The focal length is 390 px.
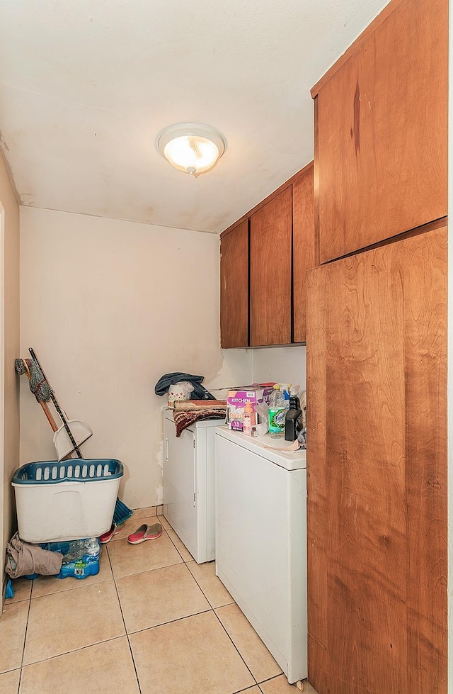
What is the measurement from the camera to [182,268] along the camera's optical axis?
3.27m

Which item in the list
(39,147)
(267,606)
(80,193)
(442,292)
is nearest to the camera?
(442,292)

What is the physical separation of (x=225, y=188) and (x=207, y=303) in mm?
1086

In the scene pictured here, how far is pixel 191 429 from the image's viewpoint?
2463mm

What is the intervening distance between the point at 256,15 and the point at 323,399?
4.19 feet

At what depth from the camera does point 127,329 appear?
3070mm

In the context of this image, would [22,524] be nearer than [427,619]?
No

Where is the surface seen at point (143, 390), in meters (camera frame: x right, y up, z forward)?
(-0.66, -0.34, 3.11)

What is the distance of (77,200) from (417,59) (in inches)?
88.0

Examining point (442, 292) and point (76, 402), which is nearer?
point (442, 292)

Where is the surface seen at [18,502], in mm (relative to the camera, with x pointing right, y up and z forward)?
(-1207, -902, 2277)

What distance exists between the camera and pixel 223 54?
140 cm

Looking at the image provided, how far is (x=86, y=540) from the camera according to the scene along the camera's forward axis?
244 centimetres

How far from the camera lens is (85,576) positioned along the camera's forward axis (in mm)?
2281

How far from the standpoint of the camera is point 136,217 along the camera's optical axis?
302cm

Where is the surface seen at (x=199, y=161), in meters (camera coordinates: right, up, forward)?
(-0.14, 0.95, 2.01)

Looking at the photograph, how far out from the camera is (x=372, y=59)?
1269 millimetres

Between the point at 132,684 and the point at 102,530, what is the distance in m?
1.01

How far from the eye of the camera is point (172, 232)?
3.23 metres

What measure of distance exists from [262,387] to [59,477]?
1.49 metres

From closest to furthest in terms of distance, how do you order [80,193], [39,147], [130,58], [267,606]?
[130,58]
[267,606]
[39,147]
[80,193]

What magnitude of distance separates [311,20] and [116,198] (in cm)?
171

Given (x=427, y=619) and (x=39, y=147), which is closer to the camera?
(x=427, y=619)
